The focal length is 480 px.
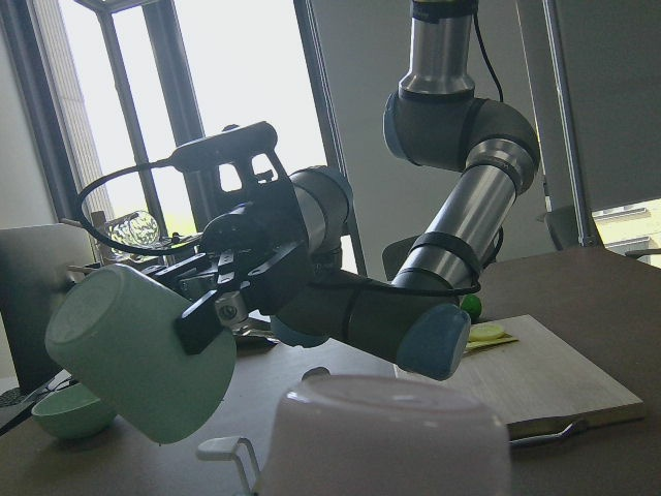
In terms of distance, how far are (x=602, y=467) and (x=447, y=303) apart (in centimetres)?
20.1

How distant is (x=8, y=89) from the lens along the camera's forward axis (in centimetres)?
268.6

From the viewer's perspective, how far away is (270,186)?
1.193 ft

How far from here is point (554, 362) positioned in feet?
1.999

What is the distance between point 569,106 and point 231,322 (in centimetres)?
122.9

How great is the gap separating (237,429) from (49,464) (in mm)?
268

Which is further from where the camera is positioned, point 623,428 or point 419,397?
point 623,428

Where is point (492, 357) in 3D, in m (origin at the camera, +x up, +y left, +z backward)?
(-0.146, -0.222, -0.662)

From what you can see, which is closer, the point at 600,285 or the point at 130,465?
the point at 130,465

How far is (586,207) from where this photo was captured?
4.074 ft

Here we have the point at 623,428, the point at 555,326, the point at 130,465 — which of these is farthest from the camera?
the point at 555,326

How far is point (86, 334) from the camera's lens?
8.41 inches

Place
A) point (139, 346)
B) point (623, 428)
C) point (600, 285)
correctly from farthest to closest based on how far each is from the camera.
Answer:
point (600, 285)
point (623, 428)
point (139, 346)

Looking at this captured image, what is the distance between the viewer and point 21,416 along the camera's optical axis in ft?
3.289

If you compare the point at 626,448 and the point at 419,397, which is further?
the point at 626,448

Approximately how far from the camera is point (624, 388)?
514mm

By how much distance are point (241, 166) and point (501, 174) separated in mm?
313

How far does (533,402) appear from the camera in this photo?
0.526 metres

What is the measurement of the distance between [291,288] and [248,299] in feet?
0.093

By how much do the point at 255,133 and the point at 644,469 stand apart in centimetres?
42.5

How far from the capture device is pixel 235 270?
0.285 m

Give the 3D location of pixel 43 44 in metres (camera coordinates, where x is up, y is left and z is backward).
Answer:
(1.226, 1.710, -2.846)

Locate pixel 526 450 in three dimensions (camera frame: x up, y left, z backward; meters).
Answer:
(-0.194, -0.190, -0.468)
